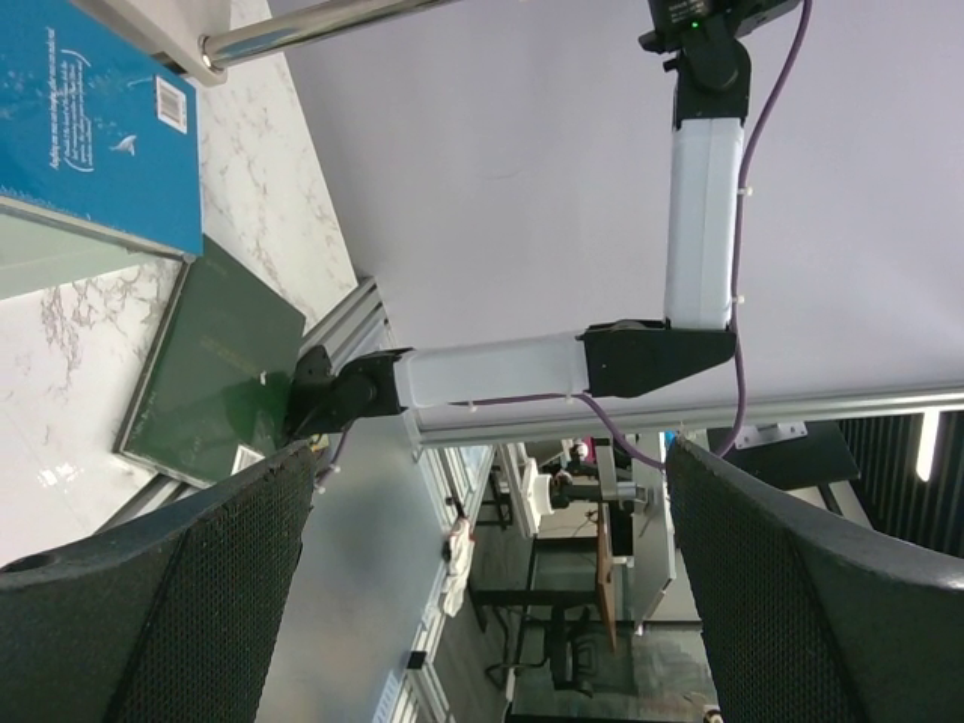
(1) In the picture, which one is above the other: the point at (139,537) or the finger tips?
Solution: the finger tips
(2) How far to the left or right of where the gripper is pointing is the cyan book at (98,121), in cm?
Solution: 27.2cm to the left
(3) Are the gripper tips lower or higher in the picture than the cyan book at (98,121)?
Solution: lower
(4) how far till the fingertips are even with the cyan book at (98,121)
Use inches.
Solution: 12.2in
